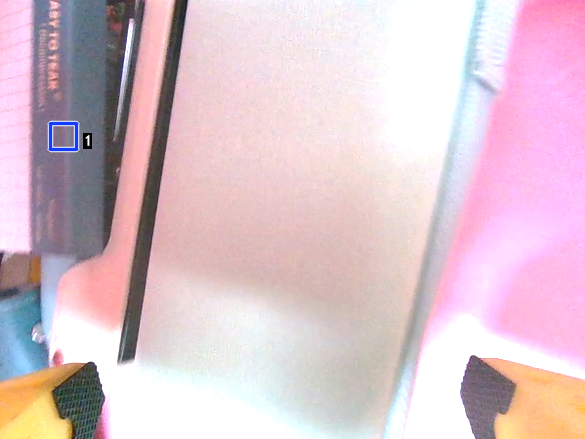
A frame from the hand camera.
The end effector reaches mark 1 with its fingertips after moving 62 mm left, 50 mm up and 43 mm forward.
